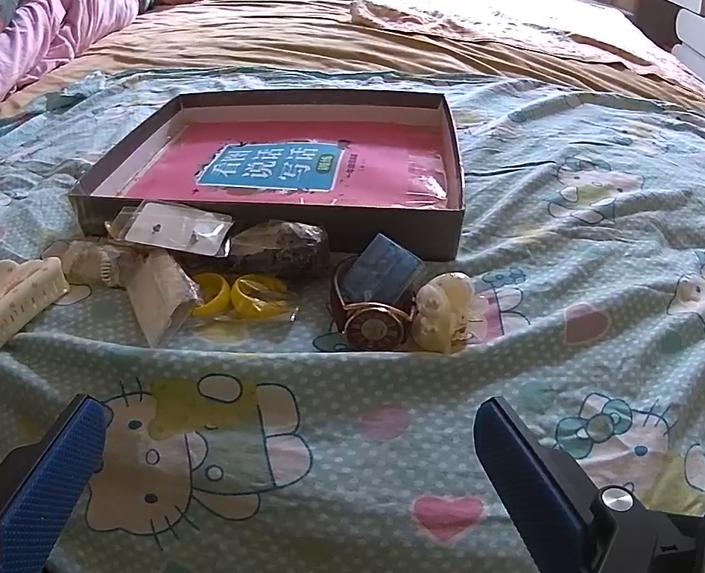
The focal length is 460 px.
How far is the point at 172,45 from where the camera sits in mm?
839

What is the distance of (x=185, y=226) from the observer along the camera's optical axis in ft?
0.916

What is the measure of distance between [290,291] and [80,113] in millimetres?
534

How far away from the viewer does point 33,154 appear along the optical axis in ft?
1.540

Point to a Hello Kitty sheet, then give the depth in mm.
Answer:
(630, 352), 237 mm

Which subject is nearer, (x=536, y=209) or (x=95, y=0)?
(x=536, y=209)

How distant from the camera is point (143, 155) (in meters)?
0.413

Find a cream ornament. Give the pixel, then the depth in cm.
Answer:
(443, 311), 23.4 cm

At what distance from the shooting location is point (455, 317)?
234mm

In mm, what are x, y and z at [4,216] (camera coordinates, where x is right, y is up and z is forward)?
(-332, 67, 344)

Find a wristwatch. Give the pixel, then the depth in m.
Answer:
[372, 325], 0.244 m

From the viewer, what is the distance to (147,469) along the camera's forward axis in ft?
0.634

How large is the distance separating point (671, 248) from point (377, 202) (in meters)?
0.260

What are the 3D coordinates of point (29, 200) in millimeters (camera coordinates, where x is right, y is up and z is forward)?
(-317, 86, 365)

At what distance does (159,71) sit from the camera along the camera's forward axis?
67.7cm

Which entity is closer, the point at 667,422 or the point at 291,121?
the point at 667,422

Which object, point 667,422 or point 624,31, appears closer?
point 667,422

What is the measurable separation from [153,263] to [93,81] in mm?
599

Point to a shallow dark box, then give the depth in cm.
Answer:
[454,225], 28.6 cm

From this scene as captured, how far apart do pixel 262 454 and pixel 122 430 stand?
0.248ft

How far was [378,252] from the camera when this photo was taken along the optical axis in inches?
10.43
